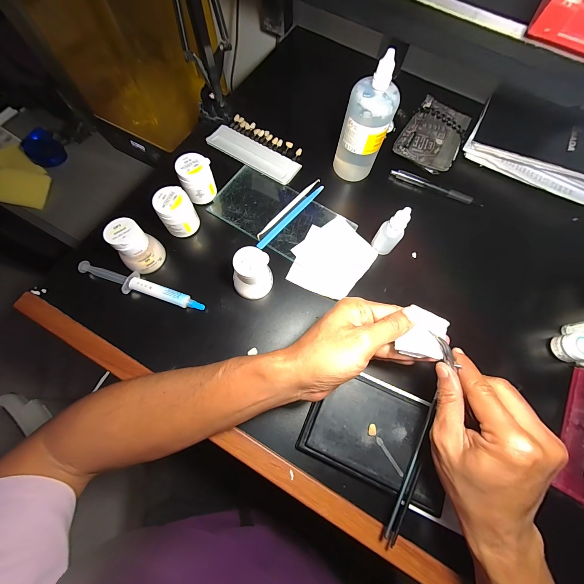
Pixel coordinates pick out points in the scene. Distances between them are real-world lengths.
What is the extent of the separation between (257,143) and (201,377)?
0.370 meters

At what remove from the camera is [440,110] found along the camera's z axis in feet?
1.352

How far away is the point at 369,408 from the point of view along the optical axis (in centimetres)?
29.0

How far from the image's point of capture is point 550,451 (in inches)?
7.26

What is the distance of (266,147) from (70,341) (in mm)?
383

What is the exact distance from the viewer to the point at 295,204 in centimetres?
38.9

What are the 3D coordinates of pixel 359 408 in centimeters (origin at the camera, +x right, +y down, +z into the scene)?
(7.4, 12.8, 29.0)

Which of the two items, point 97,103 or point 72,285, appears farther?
point 97,103

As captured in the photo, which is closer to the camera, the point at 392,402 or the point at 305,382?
the point at 305,382

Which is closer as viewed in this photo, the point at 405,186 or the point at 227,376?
the point at 227,376

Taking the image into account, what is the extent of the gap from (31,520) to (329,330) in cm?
25.5

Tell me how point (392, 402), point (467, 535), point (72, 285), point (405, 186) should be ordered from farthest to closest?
point (405, 186) > point (72, 285) > point (392, 402) > point (467, 535)

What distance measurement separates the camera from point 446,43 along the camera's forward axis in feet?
1.508

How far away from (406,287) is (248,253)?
0.221 meters

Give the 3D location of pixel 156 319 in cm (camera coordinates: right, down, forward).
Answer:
(-18.1, 3.6, 35.4)

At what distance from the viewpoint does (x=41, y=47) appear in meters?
0.568

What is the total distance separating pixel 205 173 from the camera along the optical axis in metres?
0.352

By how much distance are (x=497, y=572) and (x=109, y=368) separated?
39.9cm

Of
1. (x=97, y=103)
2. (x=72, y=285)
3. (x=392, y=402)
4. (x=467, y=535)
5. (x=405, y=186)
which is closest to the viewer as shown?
(x=467, y=535)

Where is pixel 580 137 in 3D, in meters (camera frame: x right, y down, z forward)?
(0.449, -0.240, 0.413)

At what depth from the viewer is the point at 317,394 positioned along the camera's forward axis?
9.19 inches

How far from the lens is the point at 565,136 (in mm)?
416

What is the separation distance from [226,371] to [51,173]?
0.721 metres
